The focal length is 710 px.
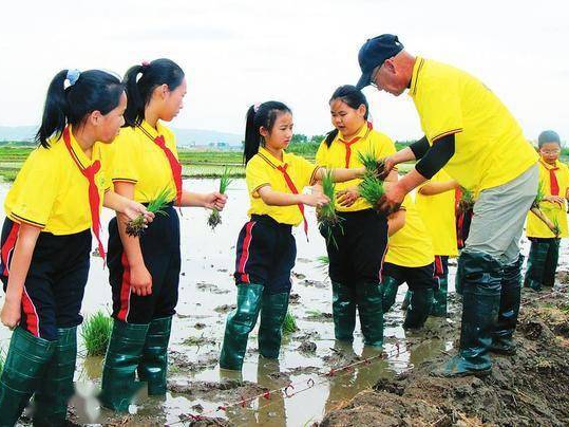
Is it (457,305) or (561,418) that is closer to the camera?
(561,418)

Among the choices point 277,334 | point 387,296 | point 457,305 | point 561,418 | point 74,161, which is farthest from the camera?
point 457,305

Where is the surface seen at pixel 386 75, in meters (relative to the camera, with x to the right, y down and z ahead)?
(0.62, -0.84, 4.34)

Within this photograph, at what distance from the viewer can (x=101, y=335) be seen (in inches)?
202

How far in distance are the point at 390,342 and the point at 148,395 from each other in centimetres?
226

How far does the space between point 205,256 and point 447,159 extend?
6.33 metres

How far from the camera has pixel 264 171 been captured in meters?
4.88

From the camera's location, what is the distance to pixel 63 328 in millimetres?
3487

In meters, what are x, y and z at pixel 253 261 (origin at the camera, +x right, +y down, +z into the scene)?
(-0.21, 0.33, 4.85)

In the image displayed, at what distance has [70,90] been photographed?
3.47m

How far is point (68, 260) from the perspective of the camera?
3472mm

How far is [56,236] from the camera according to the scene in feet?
11.1

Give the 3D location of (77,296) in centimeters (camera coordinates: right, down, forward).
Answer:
(-103, 41, 354)

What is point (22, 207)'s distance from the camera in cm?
317

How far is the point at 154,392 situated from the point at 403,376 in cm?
151

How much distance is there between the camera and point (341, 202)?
17.1ft

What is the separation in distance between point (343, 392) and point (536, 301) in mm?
3491

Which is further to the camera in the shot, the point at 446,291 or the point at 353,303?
the point at 446,291

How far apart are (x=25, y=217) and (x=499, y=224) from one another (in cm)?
265

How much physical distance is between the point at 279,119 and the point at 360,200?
89 centimetres

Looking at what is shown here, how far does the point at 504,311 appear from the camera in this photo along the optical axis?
15.4 feet

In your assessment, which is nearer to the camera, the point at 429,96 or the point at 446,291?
the point at 429,96

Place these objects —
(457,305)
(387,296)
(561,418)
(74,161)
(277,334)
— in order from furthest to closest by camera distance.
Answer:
(457,305) → (387,296) → (277,334) → (561,418) → (74,161)
